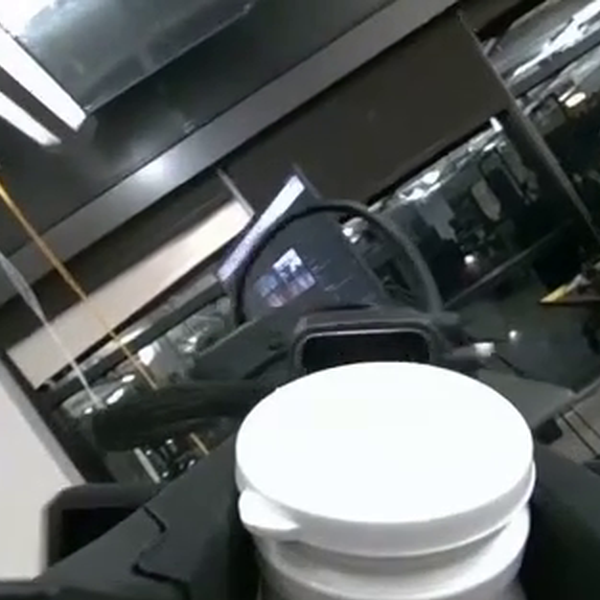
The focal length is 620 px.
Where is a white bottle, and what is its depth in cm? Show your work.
Position in the image: (386, 478)
Opposite edges: (256, 539), (527, 521)
Span in the image = √((527 - 256)² + (539 - 521)²) = 272 px
Physical span ≈ 3.4 cm
Distance from the camera = focal length × physical span / span in the image = 620 × 3.4 / 272 = 7.8 cm
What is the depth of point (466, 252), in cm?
352.5
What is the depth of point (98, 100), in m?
3.15
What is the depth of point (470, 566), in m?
0.07
